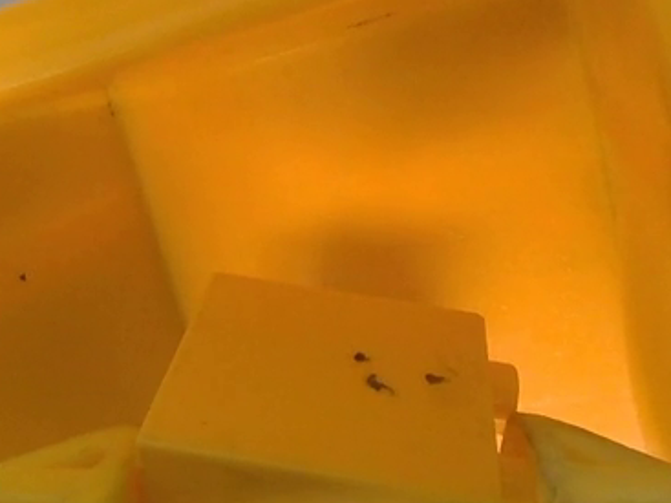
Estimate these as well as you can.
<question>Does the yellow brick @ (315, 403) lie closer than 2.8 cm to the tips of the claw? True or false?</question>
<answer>true</answer>
